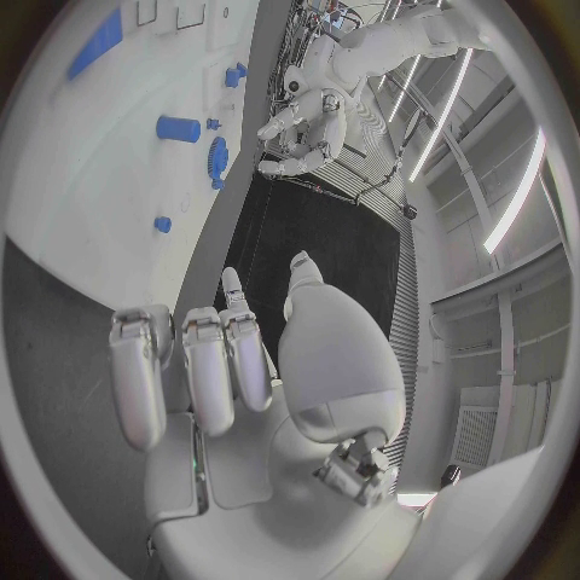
The z-distance from the camera to the spot at (x=248, y=139) is 0.42 meters.
The 3D distance between the spot at (x=266, y=232) and the spot at (x=166, y=181) comes to 0.87 meters.
The camera's distance to the spot at (x=390, y=317) comes out to 1.12 meters.
The range from the camera to the spot at (x=277, y=237) is 0.99 meters.
The z-distance from the camera to the spot at (x=195, y=167) is 0.19 meters.
The camera depth at the spot at (x=266, y=232) is 0.97 meters.
The z-distance from the camera to the spot at (x=166, y=181) is 0.13 meters.
Looking through the camera, the spot at (x=370, y=238) is about 1.14 meters away.
